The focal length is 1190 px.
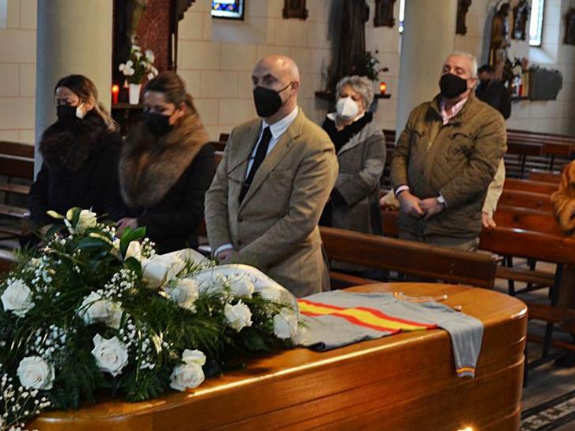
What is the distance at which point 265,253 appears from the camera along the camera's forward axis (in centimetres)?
411

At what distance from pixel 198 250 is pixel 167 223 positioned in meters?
0.26

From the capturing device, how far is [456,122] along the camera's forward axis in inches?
226

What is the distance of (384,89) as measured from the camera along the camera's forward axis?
1595 cm

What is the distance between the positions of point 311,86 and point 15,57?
15.8ft

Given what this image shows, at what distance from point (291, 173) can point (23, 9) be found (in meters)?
7.84

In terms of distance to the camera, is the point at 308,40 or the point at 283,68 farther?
the point at 308,40

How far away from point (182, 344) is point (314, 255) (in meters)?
1.70

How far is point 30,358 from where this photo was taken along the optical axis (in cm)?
241

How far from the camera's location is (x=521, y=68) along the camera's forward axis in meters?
19.6

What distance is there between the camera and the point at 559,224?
628cm

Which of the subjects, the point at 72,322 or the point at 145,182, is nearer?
the point at 72,322

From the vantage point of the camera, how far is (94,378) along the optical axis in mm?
2457

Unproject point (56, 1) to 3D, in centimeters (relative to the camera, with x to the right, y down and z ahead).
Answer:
(-145, -134, 747)

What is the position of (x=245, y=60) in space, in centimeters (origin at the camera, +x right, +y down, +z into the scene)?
(-51, -186, 1428)

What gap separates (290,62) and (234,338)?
162cm

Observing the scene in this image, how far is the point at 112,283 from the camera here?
259 centimetres

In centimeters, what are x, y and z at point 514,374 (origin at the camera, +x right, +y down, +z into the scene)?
(68, 48, 355)

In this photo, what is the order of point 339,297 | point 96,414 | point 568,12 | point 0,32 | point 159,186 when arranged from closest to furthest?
point 96,414, point 339,297, point 159,186, point 0,32, point 568,12

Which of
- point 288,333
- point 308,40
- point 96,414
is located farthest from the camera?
point 308,40

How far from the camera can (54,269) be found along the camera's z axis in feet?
8.57

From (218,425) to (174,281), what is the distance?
33cm

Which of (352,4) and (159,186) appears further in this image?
(352,4)
